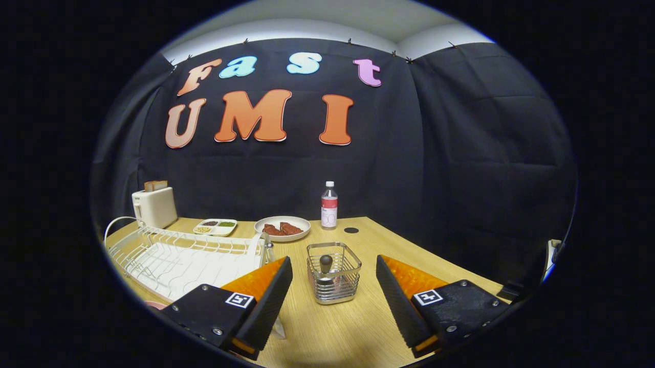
Between the spot at (377, 253) and the spot at (343, 122), which is further from where the shot was taken?
the spot at (343, 122)
How far is the spot at (426, 118) from me, looking through this camera, in m?
around 0.793 m
distance from camera to the spot at (337, 111), in m?
around 0.729 m
If you measured from the camera, would the spot at (314, 100) or the spot at (255, 240) be closer?
the spot at (255, 240)
Calculate the distance from the spot at (343, 122) to the spot at (426, 118). Answer in m.
around 0.523 m
At what distance from the camera does the spot at (217, 233) appear, in m?
around 0.436 m
I need the actual distance from the spot at (314, 100) to the spot at (377, 253), not the on-screen one. Answer in m.
around 0.771 m
